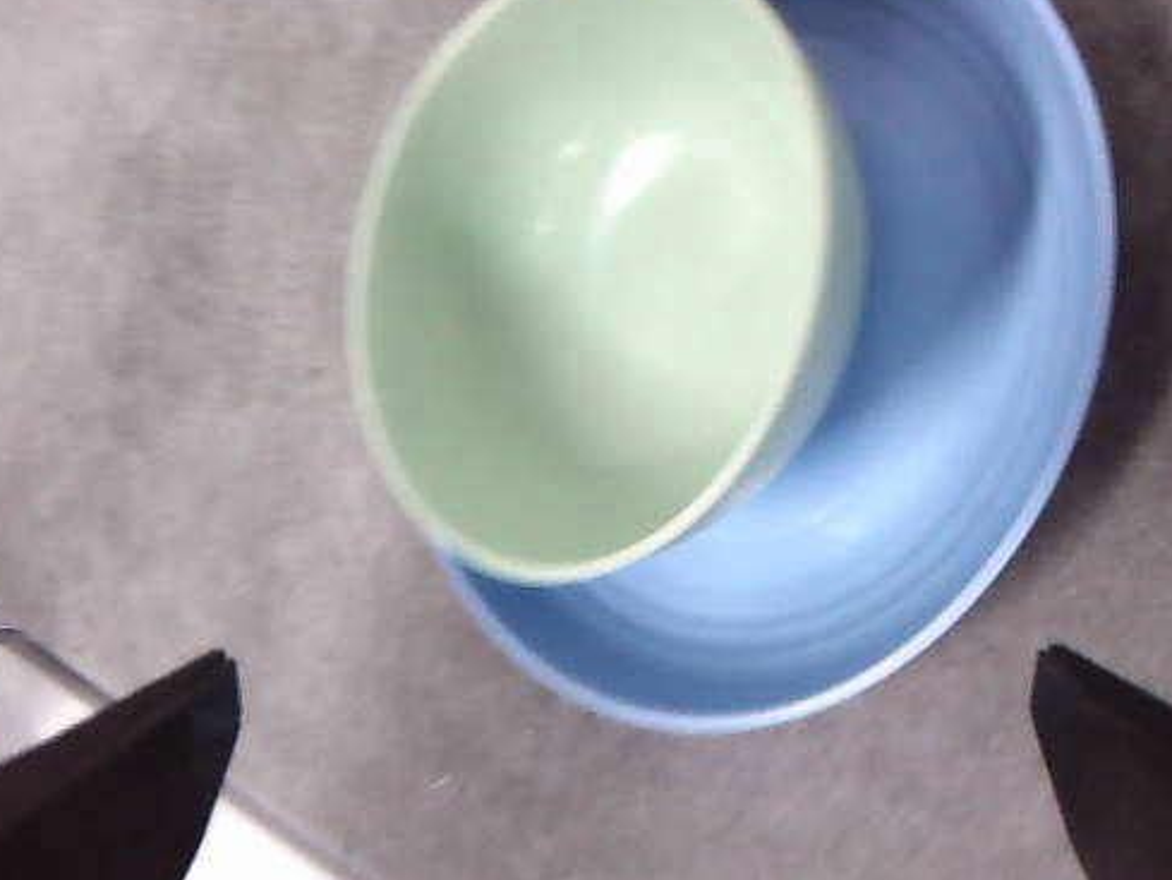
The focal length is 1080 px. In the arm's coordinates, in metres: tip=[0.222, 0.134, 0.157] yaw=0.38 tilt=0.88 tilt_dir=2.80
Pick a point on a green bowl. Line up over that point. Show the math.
Green bowl: pixel (593, 260)
Going straight down, the gripper lands at: (1066, 652)
Offset right in the picture ≈ -0.114 m
Offset up in the picture ≈ 0.101 m
Picture right, in the arm's axes = (cos(yaw), sin(yaw)) = (cos(0.38), sin(0.38)) = (0.929, 0.371)
Picture up, in the arm's axes = (-sin(yaw), cos(yaw)) = (-0.371, 0.929)
Move = offset right × picture right + offset up × picture up = -0.114 × (0.929, 0.371) + 0.101 × (-0.371, 0.929) = (-0.143, 0.052) m
Target = tip + move = (0.222, 0.134) + (-0.143, 0.052) = (0.079, 0.186) m
Length of the move = √((-0.143)² + 0.052²) = 0.152 m
Lined up already (within 0.02 m)? 0.152 ≥ 0.02, so no
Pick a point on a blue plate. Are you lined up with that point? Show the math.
Blue plate: pixel (976, 332)
Going straight down, the gripper lands at: (1066, 652)
Offset right in the picture ≈ -0.012 m
Offset up in the picture ≈ 0.067 m
Picture right, in the arm's axes = (cos(yaw), sin(yaw)) = (cos(0.38), sin(0.38)) = (0.929, 0.371)
Picture up, in the arm's axes = (-sin(yaw), cos(yaw)) = (-0.371, 0.929)
Move = offset right × picture right + offset up × picture up = -0.012 × (0.929, 0.371) + 0.067 × (-0.371, 0.929) = (-0.036, 0.058) m
Target = tip + move = (0.222, 0.134) + (-0.036, 0.058) = (0.186, 0.192) m
Length of the move = √((-0.036)² + 0.058²) = 0.068 m
Lined up (within 0.02 m)? 0.068 ≥ 0.02, so no
